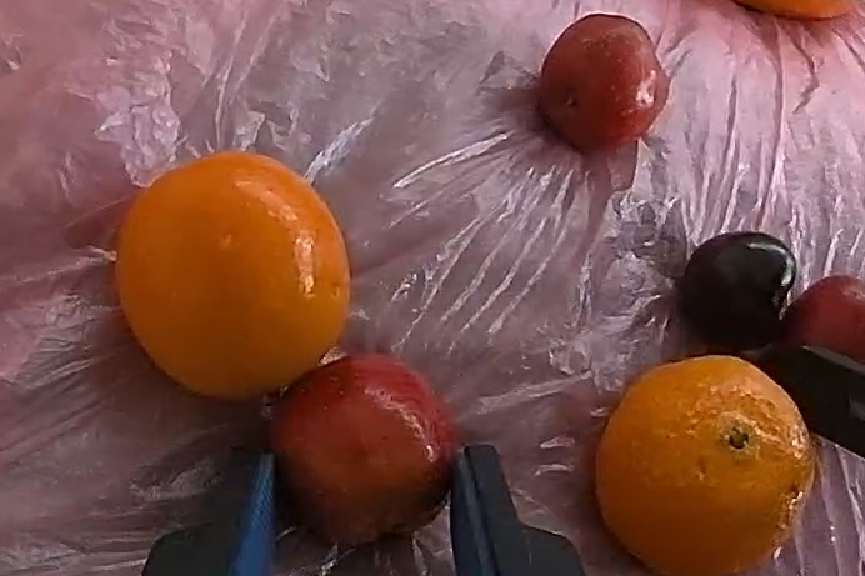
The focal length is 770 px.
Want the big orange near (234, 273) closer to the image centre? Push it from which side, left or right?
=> Left.
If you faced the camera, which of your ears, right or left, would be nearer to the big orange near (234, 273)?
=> Right.
